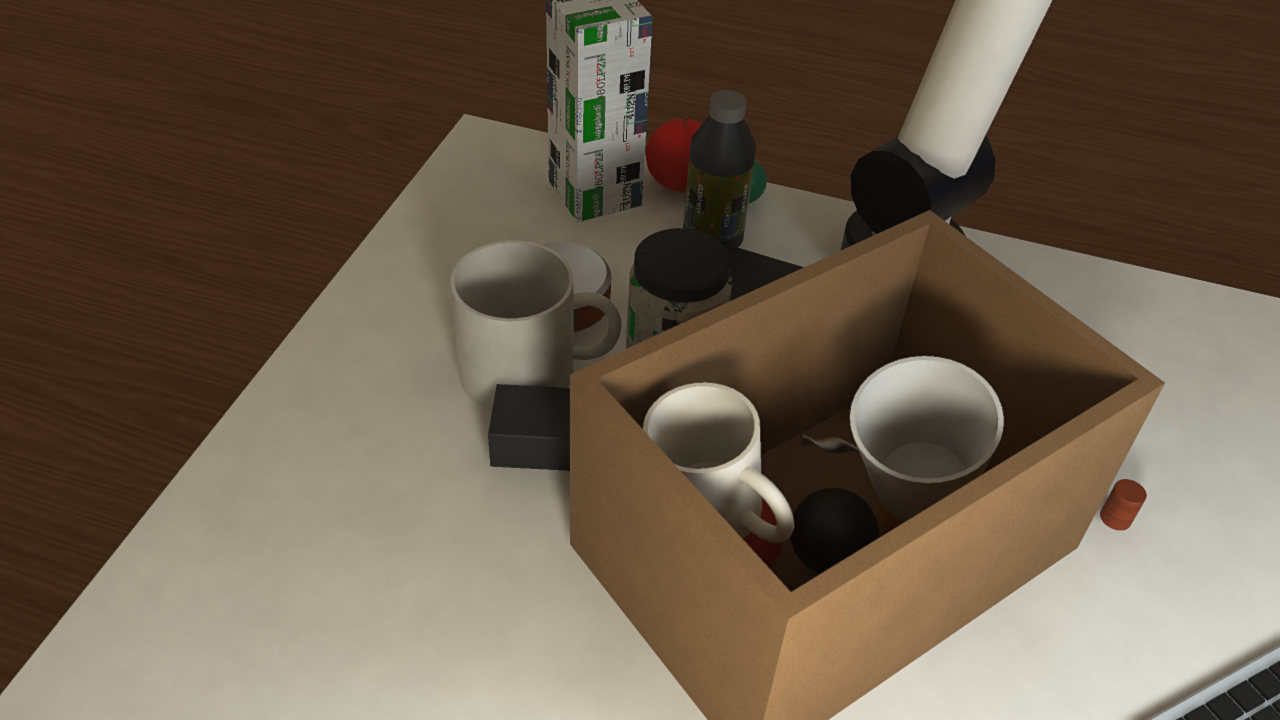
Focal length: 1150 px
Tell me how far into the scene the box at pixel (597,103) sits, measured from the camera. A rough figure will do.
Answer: about 97cm
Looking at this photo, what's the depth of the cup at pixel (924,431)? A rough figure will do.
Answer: about 76cm
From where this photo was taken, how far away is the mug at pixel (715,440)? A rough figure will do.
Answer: about 74cm
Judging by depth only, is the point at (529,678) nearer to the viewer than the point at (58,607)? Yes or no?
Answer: yes
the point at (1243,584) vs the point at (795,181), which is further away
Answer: the point at (795,181)
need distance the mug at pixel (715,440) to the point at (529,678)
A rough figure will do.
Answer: about 19cm
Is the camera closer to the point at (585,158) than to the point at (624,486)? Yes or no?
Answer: no
